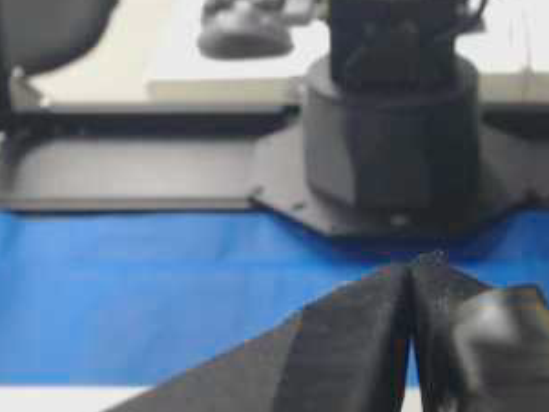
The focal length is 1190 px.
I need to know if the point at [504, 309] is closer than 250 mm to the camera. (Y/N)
Y
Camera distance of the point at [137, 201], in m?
0.829 m
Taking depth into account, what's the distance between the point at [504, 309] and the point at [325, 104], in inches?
25.9 in
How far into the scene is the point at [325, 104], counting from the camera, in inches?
30.5 in
